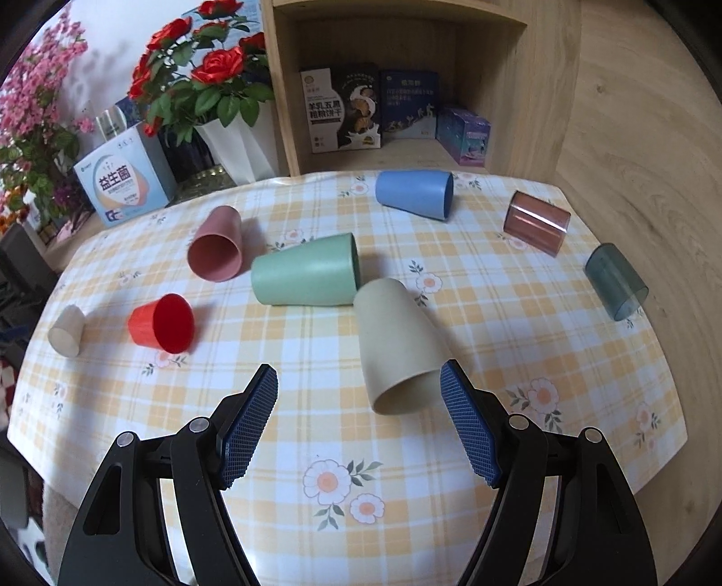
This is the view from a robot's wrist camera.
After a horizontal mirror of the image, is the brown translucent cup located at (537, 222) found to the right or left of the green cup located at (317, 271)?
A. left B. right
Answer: A
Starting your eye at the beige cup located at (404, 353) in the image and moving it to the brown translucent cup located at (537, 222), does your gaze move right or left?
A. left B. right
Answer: B
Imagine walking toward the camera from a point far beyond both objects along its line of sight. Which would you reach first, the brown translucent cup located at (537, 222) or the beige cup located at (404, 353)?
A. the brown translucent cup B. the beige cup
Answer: A
